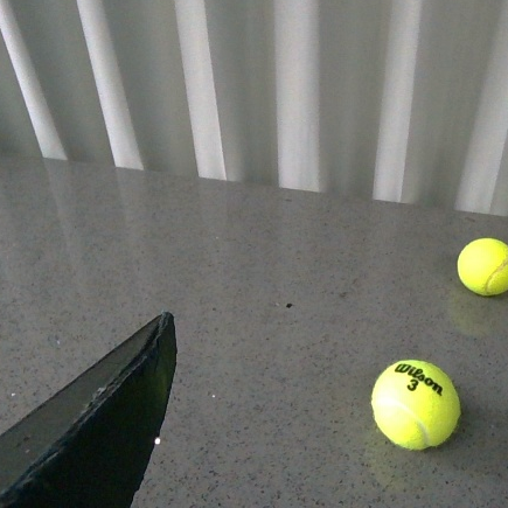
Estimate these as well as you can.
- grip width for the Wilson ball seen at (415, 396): 6.7 cm
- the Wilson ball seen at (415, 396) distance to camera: 35.4 cm
